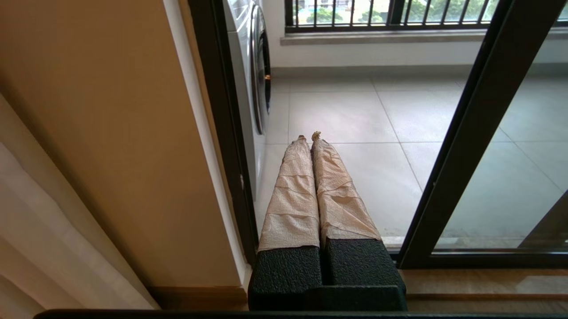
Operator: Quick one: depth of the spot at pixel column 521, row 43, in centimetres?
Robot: about 50.4 centimetres
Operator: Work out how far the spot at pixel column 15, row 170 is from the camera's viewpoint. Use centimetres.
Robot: about 57.4 centimetres
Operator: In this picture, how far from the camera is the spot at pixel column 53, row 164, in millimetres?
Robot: about 639 millimetres
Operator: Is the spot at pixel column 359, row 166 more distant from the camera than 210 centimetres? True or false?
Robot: false
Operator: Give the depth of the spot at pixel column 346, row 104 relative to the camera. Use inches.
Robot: about 79.1 inches
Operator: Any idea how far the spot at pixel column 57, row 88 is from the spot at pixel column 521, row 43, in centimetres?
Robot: about 85.0 centimetres
